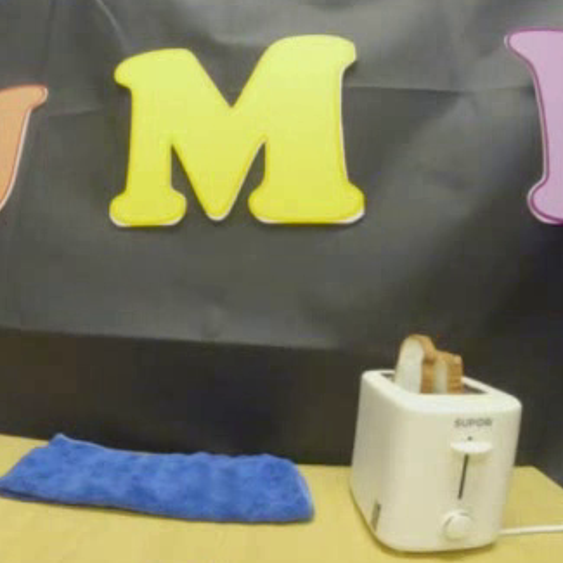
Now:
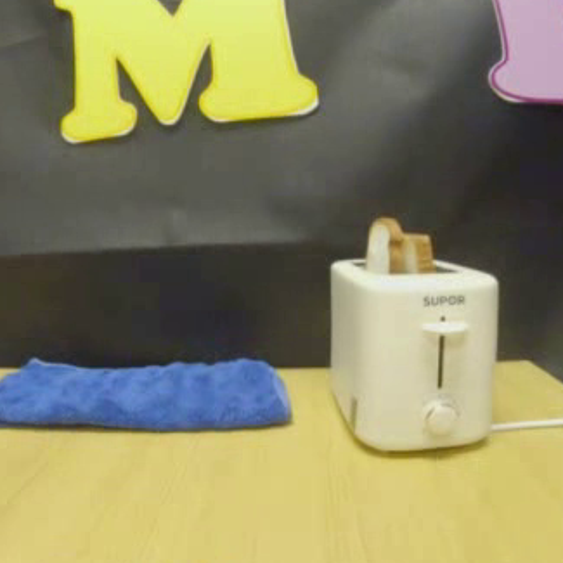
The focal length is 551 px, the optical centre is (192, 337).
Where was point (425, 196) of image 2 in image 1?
[456, 310]
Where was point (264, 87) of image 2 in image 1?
[313, 192]
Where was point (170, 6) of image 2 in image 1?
[229, 96]
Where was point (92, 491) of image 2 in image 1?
out of view
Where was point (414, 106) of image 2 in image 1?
[455, 222]
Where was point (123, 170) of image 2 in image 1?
[168, 259]
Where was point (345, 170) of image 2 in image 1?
[383, 281]
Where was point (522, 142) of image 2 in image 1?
[551, 260]
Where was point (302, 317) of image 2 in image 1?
[328, 419]
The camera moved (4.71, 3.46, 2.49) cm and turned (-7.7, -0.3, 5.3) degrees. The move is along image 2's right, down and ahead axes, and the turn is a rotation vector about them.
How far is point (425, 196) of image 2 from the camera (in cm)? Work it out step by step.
In image 1: (456, 310)
Lens distortion: too large to triangulate
Estimated depth: about 57.8 cm
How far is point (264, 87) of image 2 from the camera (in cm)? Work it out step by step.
In image 1: (313, 192)
Lens distortion: too large to triangulate
Estimated depth: about 61.0 cm
